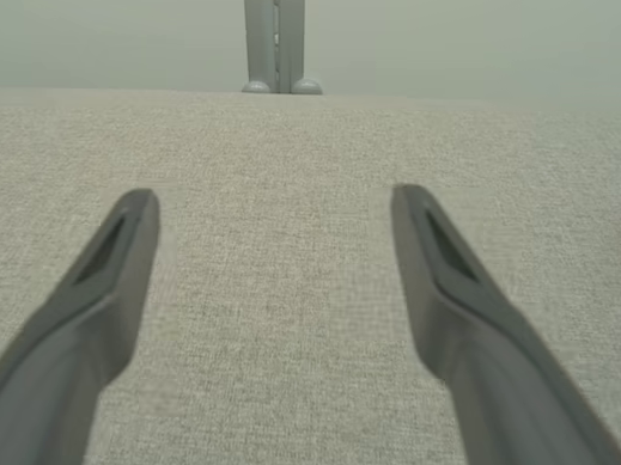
[INFO] depth of pixel (x=206, y=318): 0.253 m
[INFO] lens-to-pixel (x=159, y=177) distance: 0.333 m
[INFO] distance camera to pixel (x=613, y=132): 0.407 m
[INFO] pixel (x=0, y=66)/pixel (x=8, y=304) farther from lens: pixel (x=0, y=66)
[INFO] pixel (x=412, y=74) distance from viewpoint: 0.751 m
[INFO] pixel (x=387, y=85) z distance from camera: 0.761 m
[INFO] distance between pixel (x=206, y=318) and pixel (x=159, y=177): 0.113 m
